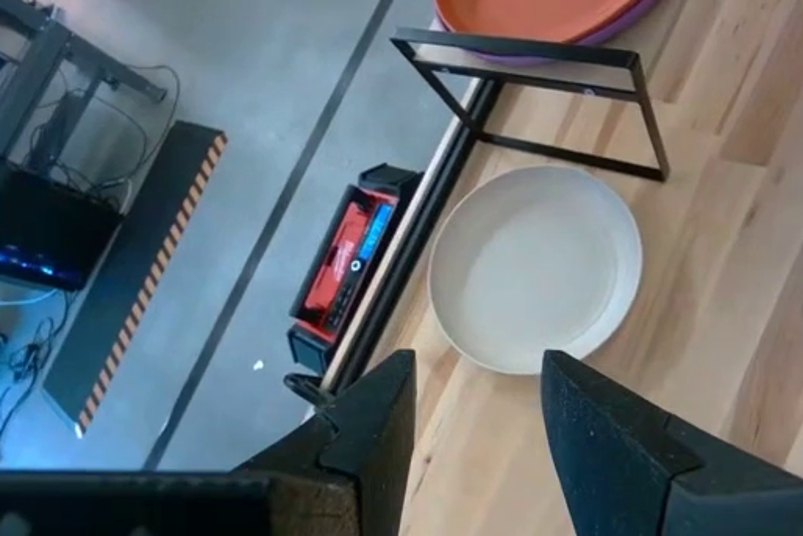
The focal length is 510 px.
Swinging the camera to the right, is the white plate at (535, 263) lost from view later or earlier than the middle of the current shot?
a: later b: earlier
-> a: later
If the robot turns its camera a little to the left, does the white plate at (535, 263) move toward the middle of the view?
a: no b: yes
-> a: no
